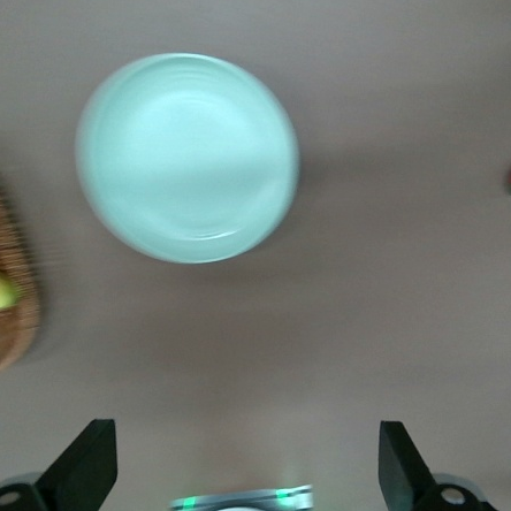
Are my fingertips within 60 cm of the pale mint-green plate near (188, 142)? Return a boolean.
true

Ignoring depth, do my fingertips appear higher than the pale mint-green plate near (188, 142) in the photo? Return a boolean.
false

